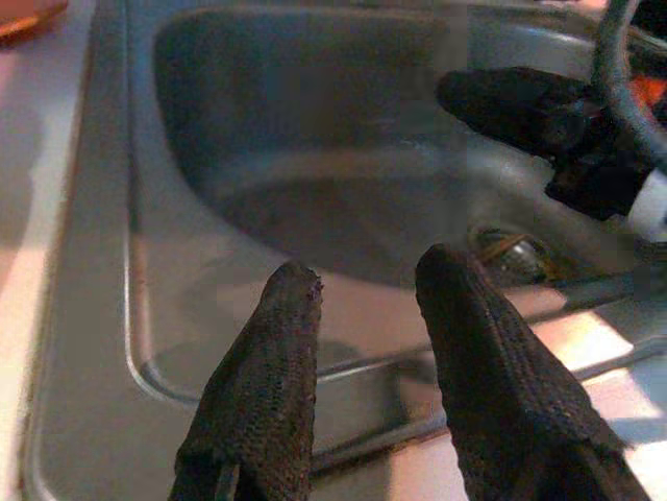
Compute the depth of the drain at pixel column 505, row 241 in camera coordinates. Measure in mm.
481

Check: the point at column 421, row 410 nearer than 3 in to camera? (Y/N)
N

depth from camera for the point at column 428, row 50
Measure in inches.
17.4

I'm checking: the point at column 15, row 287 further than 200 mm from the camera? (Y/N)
N

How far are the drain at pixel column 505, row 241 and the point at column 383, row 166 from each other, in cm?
16.8

